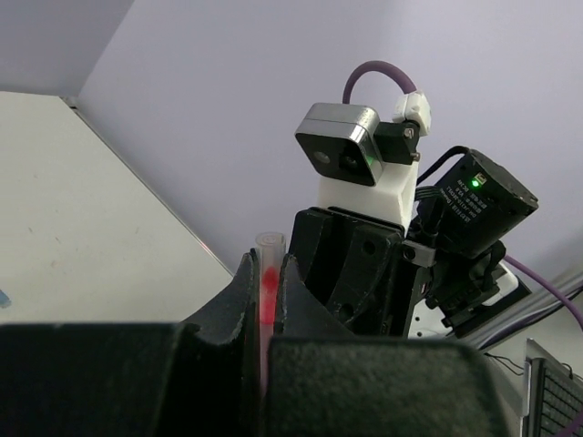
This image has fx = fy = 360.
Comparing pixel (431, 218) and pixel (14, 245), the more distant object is pixel (14, 245).
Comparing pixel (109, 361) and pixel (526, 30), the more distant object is pixel (526, 30).
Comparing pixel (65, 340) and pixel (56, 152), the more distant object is pixel (56, 152).
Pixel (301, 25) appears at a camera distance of 69 centimetres.
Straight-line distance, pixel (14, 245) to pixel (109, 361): 57 centimetres.
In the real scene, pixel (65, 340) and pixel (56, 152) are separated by 76 centimetres, point to point.
